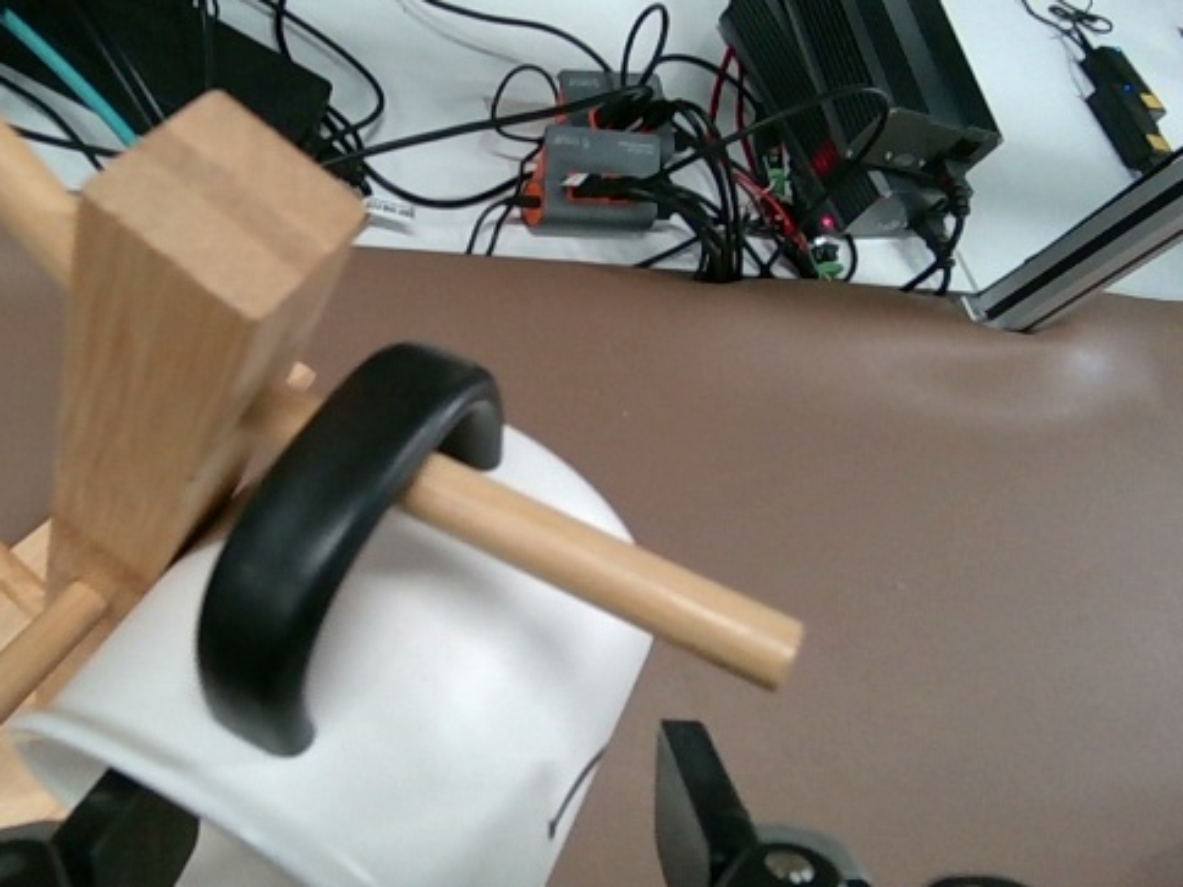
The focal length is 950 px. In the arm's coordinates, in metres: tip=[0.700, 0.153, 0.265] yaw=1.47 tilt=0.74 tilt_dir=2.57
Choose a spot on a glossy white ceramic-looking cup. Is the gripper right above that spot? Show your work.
Glossy white ceramic-looking cup: at (404, 758)
Where the gripper would land: (425, 783)
Gap right in the image ≈ -0.013 m
Gap up in the image ≈ -0.003 m
Image right, in the arm's axes = (cos(yaw), sin(yaw)) = (cos(1.47), sin(1.47)) = (0.101, 0.995)
Image up, in the arm's axes = (-sin(yaw), cos(yaw)) = (-0.995, 0.101)
Move = gap right × image right + gap up × image up = -0.013 × (0.101, 0.995) + (-0.003) × (-0.995, 0.101) = (0.002, -0.013) m
New position = tip + move = (0.700, 0.153) + (0.002, -0.013) = (0.702, 0.140) m
Distance to move = √(0.002² + (-0.013)²) = 0.013 m
Lined up (within 0.02 m)? 0.013 < 0.02, so yes
